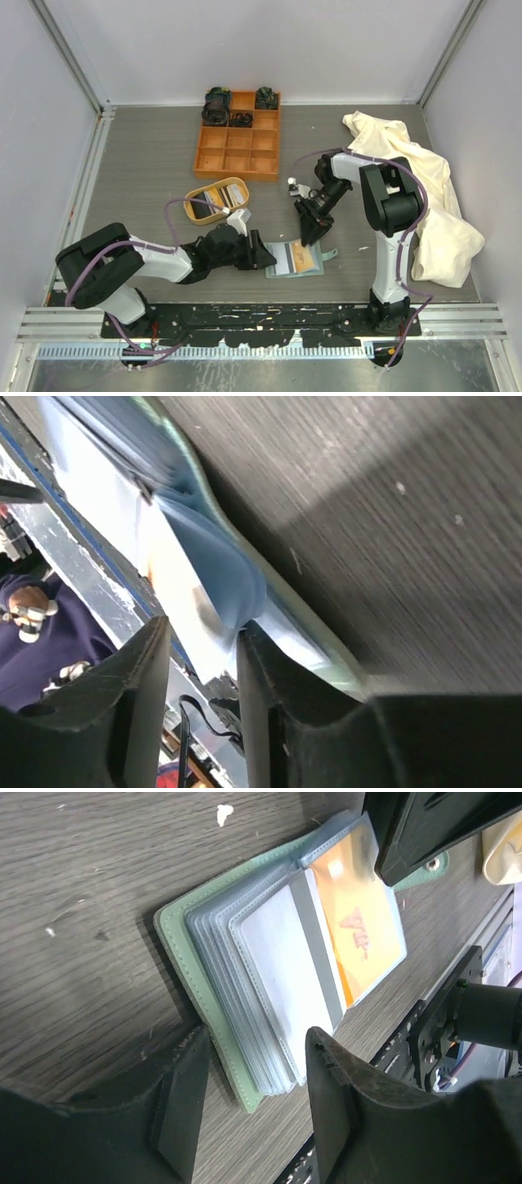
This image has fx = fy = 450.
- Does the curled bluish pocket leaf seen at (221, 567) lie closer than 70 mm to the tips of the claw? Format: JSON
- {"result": true}
